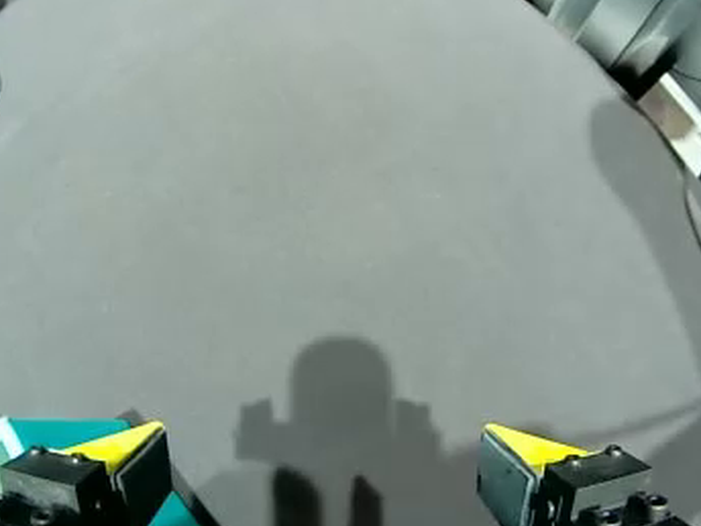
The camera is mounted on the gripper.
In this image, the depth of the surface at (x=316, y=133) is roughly 14.0 inches.
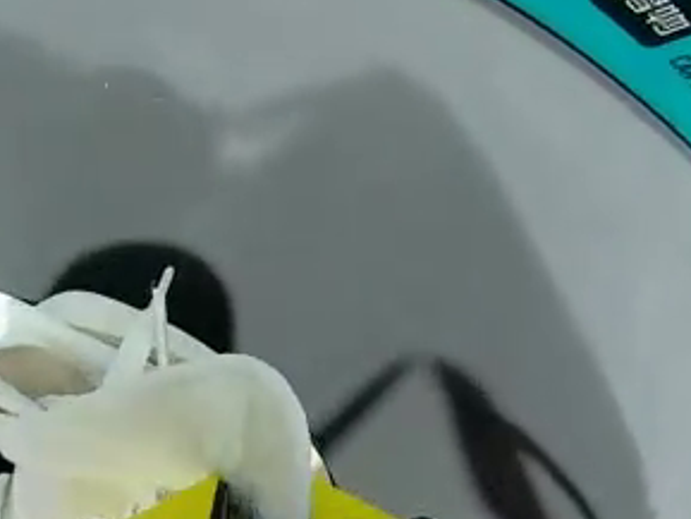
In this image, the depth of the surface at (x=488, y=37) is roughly 9.6 inches.
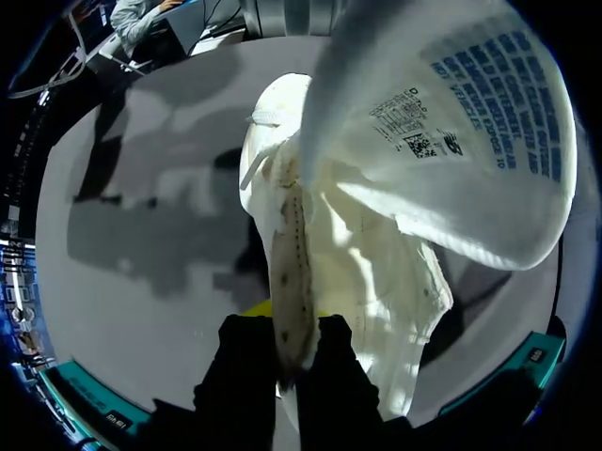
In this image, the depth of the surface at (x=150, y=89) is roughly 8.3 inches.
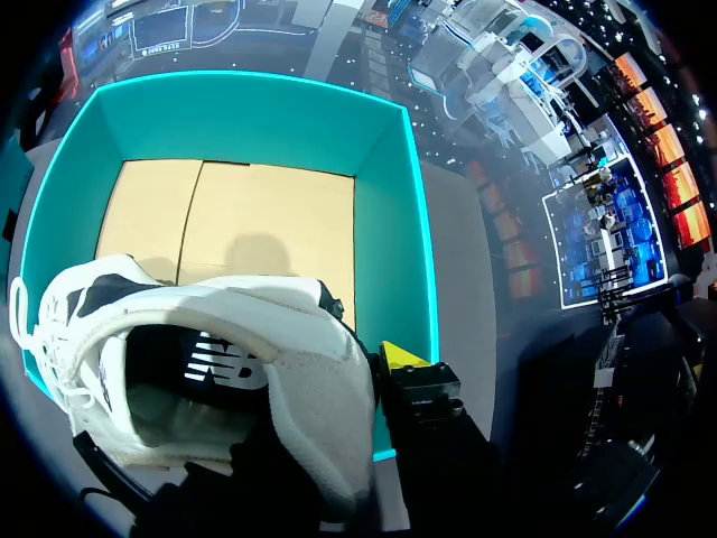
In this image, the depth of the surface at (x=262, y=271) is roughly 9.7 inches.
